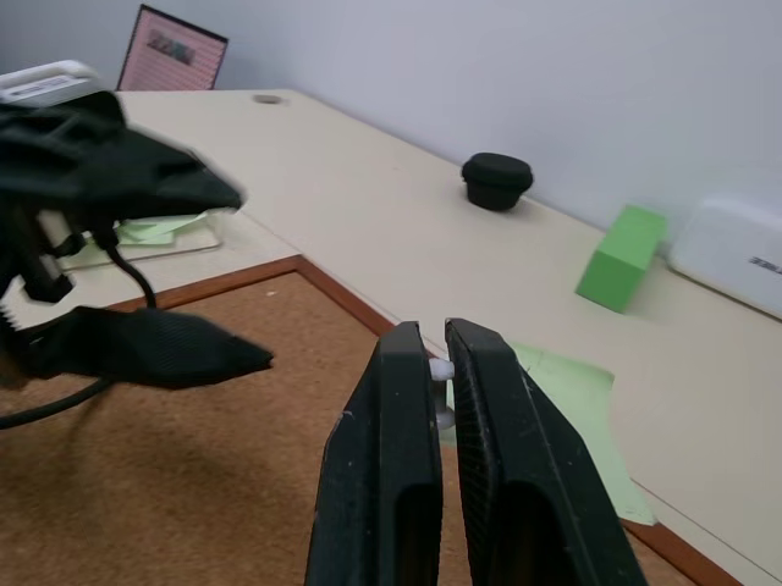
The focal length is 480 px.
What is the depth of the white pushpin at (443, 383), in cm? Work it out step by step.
Real span: about 1.3 cm
Opposite edges: (441, 359), (449, 427)
Span in the image = sqrt((449 - 441)^2 + (427 - 359)^2) = 68 px
Distance = focal length * real span / span in the image = 480 * 1.3 / 68 = 9.2 cm
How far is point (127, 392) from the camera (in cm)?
24.2
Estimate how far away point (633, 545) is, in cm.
22.7
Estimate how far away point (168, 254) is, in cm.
37.3
